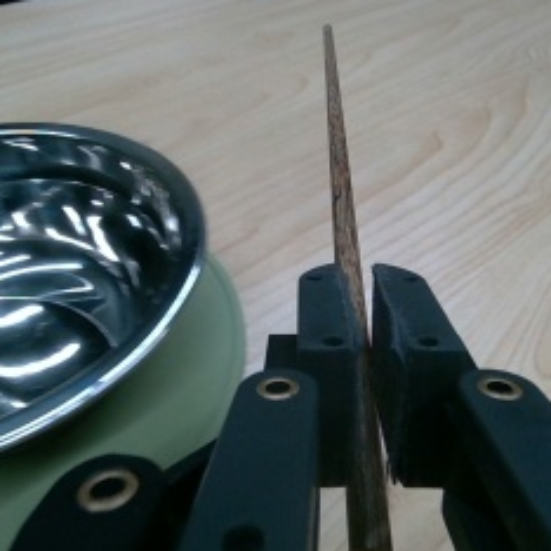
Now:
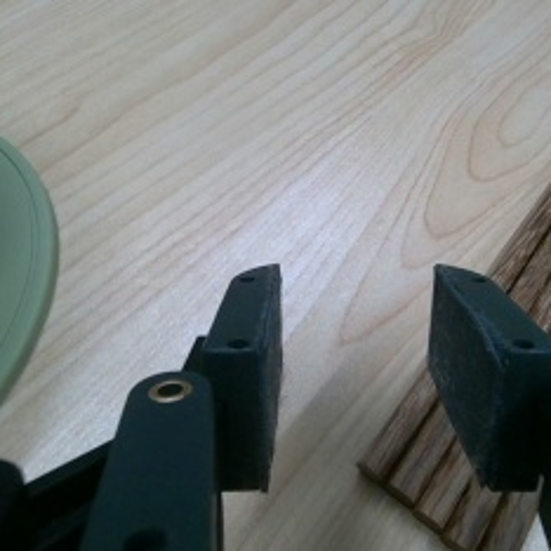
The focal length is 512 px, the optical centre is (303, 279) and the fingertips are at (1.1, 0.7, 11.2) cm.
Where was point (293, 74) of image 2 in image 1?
[426, 221]
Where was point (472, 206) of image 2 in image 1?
out of view
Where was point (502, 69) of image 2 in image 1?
out of view
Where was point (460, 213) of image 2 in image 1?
out of view
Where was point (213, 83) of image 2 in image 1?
[362, 221]
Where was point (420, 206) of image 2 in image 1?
[530, 348]
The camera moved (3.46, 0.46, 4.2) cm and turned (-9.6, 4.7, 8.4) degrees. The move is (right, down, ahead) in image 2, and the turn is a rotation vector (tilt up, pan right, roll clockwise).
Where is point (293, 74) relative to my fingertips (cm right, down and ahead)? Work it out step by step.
Match in image 1: (426, 221)
Lens distortion: small
Corrected for the turn = (426, 221) rotated by (9.6, -4.7, -8.4) degrees = (370, 119)
Disparity in x = 370 - 293 = 77 px
Pixels from centre = 370 - 303 = 67 px
Depth = (focal length * move right - pixels from centre * move ahead) / disparity = (512 * 3.46 - 67 * 4.2) / 77 = (1771.52 - 281.4) / 77 = 1490.12 / 77 = 19.4 cm
Right of the camera = (x - centre x) * depth / focal length = (293 - 303) * 19.4 / 512 = -0.4 cm
Down from the camera = (y - centre y) * depth / focal length = (74 - 279) * 19.4 / 512 = -7.8 cm
Offset = (right, down, depth) - fingertips = (-0.4, -7.8, 19.4) - (1.1, 0.7, 11.2) = (-1.5, -8.5, 8.2) cm
If I closed now, would that point be between the fingertips? no
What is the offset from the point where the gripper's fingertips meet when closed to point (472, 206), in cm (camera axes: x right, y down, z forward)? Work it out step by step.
Match in image 1: out of view, so can't triangulate
Depth ≈ 16.0 cm
Right of the camera = (x - centre x) * depth / focal length = (472 - 303) * 16.0 / 512 = 5.3 cm
Down from the camera = (y - centre y) * depth / focal length = (206 - 279) * 16.0 / 512 = -2.3 cm
Offset = (right, down, depth) - fingertips = (5.3, -2.3, 16.0) - (1.1, 0.7, 11.2) = (4.2, -3.0, 4.8) cm
If I closed now, would that point be between the fingertips? no
